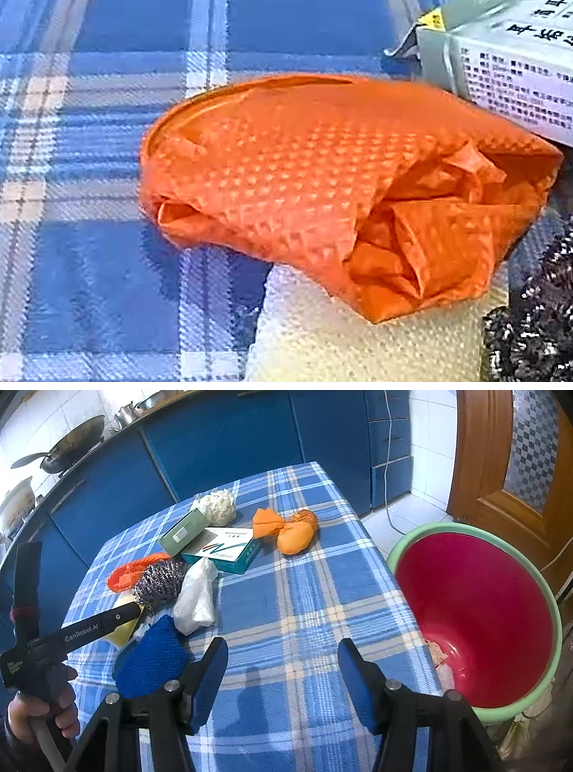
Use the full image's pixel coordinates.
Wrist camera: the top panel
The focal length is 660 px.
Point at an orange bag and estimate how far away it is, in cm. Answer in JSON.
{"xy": [344, 187], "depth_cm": 11.9}
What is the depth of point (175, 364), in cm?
13.5
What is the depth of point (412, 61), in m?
0.202
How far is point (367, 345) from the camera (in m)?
0.118
